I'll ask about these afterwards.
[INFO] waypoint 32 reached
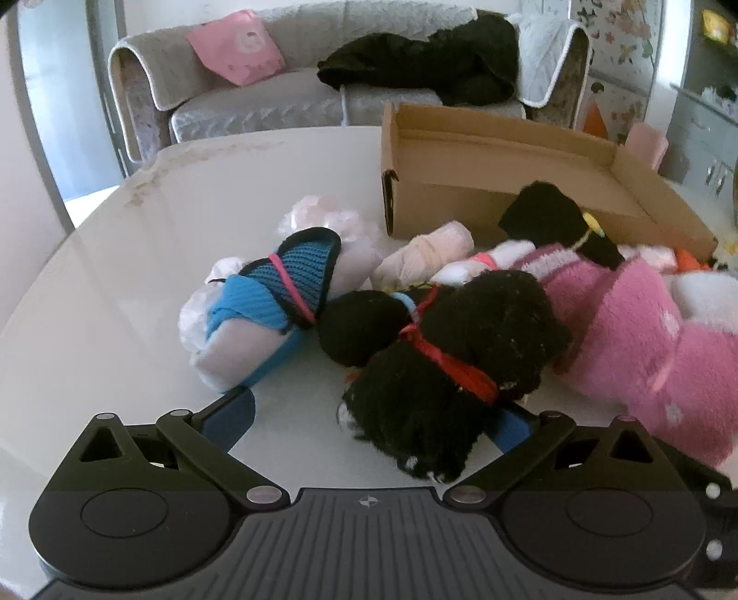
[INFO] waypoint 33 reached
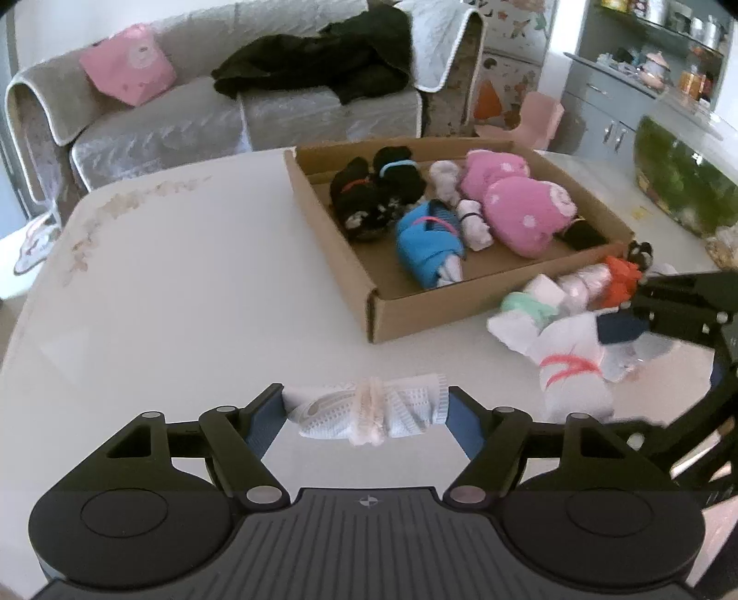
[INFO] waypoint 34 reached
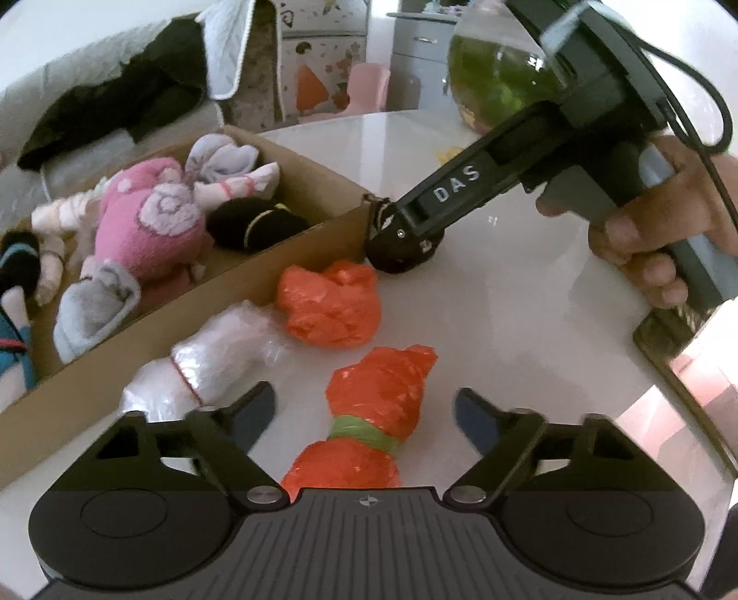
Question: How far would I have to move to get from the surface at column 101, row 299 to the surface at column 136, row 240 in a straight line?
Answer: ~4 cm.

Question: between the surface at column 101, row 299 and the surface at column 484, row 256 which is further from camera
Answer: The surface at column 484, row 256.

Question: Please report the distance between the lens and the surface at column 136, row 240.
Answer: ~14 cm.

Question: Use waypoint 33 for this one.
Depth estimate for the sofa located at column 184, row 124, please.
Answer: ~80 cm.

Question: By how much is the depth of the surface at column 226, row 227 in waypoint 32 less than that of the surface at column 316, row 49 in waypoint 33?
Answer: 57 cm.

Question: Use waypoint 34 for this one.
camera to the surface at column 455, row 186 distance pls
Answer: ~13 cm.

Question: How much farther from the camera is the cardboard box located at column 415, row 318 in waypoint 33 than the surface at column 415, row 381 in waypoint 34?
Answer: 8 cm.

